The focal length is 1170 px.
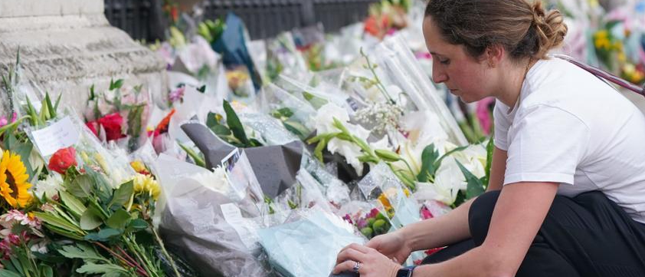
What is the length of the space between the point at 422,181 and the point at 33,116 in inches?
45.3

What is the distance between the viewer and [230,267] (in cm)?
286

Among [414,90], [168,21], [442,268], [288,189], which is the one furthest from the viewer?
[168,21]

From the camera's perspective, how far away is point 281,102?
157 inches

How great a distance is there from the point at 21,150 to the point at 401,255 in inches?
42.5

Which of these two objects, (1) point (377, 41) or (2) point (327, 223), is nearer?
(2) point (327, 223)

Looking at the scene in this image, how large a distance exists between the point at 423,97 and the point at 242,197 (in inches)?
52.5

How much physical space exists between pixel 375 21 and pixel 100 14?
129 inches

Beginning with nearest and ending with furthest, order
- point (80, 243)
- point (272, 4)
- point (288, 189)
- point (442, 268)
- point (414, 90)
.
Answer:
point (442, 268), point (80, 243), point (288, 189), point (414, 90), point (272, 4)

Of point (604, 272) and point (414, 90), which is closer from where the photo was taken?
point (604, 272)

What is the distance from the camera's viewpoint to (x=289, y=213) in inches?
123

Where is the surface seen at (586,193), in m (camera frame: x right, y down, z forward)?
(0.58, 0.12, 2.53)

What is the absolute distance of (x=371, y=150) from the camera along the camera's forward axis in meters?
3.58

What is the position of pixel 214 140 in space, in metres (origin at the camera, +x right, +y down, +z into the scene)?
(-0.30, 0.00, 3.30)

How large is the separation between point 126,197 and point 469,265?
94 cm

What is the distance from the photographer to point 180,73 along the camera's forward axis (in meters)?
4.82

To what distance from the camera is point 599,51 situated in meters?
9.90

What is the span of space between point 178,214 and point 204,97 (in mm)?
1015

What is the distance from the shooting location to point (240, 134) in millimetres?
3533

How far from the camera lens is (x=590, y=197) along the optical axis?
2514 millimetres

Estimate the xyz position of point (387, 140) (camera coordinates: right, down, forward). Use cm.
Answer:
(21, 0, 381)

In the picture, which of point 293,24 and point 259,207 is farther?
point 293,24

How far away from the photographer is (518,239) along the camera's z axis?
7.51 ft
